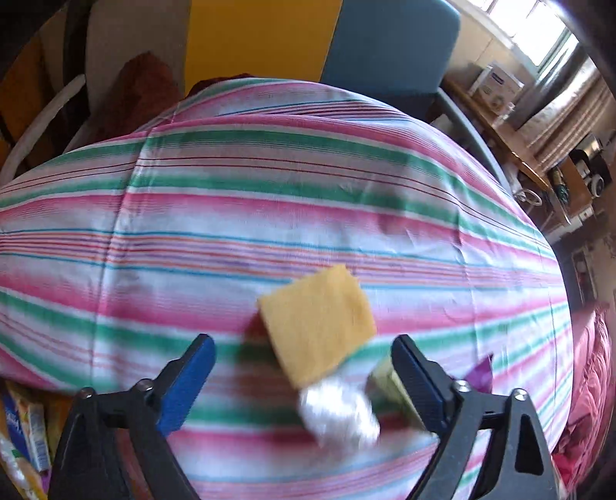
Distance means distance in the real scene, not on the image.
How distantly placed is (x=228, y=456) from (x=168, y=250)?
5.98 inches

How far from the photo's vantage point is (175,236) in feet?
0.524

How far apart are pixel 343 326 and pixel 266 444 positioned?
96mm

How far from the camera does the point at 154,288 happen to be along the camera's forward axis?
0.469 feet

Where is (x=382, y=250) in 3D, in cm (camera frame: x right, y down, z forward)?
(6.9, -1.6, 19.8)

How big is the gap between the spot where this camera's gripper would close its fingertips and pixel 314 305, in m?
0.015

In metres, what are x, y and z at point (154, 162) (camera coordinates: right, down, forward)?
(-0.137, -0.098, 0.172)

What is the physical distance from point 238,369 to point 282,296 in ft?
0.194

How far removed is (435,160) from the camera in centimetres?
20.4

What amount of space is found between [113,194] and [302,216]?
178mm

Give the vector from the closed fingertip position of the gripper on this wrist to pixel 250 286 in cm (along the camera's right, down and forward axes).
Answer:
(-3.6, -2.2, 3.1)

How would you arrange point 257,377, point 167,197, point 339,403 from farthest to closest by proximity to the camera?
point 167,197, point 257,377, point 339,403

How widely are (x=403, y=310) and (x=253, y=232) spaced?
0.449 ft

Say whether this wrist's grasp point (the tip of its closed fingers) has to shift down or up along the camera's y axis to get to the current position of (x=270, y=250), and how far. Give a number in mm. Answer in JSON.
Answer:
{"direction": "up", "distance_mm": 48}

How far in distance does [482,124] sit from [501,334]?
0.728 metres

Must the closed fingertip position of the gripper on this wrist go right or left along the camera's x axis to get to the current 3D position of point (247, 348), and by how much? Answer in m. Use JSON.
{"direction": "left", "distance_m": 0.036}

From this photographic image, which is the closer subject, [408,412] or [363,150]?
[408,412]

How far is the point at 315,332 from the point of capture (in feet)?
0.418

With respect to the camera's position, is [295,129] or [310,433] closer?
[310,433]

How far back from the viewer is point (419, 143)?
19.6cm

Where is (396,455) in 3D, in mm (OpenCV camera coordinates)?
(77, 154, 138)

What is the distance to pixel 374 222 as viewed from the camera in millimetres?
203

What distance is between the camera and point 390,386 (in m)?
0.141

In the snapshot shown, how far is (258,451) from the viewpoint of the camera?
0.397ft

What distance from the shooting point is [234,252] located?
166 millimetres

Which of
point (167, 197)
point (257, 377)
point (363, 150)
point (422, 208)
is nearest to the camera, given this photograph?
point (257, 377)

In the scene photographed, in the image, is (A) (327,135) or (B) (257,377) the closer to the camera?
(B) (257,377)
